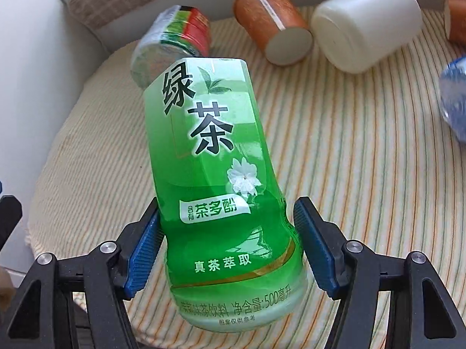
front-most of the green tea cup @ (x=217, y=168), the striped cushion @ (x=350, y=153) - the green tea cup
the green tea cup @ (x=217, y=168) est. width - 4.9 cm
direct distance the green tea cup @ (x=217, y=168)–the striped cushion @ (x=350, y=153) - 11.8 cm
